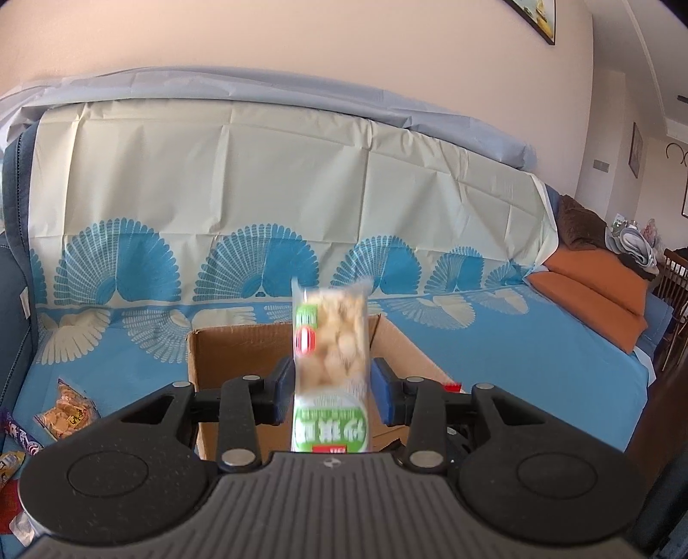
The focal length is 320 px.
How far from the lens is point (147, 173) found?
47.8 centimetres

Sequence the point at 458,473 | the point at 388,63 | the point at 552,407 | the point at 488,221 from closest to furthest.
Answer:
the point at 458,473 < the point at 552,407 < the point at 388,63 < the point at 488,221

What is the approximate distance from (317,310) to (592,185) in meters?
3.221

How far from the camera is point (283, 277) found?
66.2cm

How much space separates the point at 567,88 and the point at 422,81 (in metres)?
1.142

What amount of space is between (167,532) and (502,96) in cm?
139.3

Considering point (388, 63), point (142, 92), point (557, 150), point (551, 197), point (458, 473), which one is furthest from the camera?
point (557, 150)

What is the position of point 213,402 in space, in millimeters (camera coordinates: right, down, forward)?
(-37, 35, 88)

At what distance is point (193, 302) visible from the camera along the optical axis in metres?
0.571

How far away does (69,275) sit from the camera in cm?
42.7

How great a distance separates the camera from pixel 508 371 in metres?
0.601

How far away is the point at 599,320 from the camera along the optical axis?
0.824 m

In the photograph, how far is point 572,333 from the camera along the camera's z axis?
80.4 cm

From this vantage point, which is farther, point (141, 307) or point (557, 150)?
point (557, 150)

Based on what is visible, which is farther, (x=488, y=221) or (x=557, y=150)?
(x=557, y=150)

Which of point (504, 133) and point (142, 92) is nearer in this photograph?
point (142, 92)

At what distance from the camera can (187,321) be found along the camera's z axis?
0.561 metres

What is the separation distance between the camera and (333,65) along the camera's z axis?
0.687m

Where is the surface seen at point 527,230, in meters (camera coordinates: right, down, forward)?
(0.750, -0.222, 1.065)

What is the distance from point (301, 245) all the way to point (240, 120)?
0.289 metres

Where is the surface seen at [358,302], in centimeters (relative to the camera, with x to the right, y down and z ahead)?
(1.2, 0.7, 15.4)

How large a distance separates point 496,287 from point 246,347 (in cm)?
92.0

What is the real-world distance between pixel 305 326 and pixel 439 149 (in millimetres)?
807
